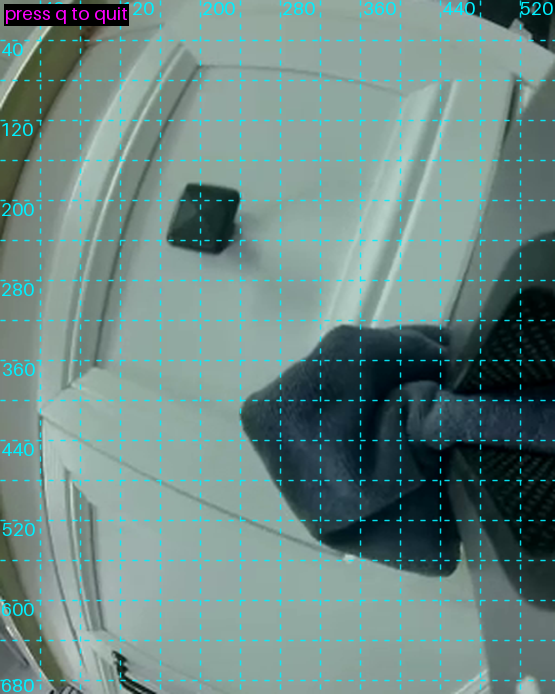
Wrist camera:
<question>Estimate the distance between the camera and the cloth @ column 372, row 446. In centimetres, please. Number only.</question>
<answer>9</answer>
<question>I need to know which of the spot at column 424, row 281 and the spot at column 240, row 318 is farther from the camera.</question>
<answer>spot at column 240, row 318</answer>
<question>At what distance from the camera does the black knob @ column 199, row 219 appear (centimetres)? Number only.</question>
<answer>12</answer>
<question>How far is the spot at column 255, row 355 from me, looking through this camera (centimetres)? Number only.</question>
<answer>13</answer>
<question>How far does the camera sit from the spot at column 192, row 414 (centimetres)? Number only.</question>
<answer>14</answer>
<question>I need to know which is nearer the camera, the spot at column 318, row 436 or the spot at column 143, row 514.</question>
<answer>spot at column 318, row 436</answer>
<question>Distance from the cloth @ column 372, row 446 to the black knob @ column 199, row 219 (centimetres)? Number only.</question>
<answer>12</answer>
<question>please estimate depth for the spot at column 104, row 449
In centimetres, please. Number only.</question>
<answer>15</answer>
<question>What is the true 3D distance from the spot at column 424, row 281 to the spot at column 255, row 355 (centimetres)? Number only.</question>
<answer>8</answer>
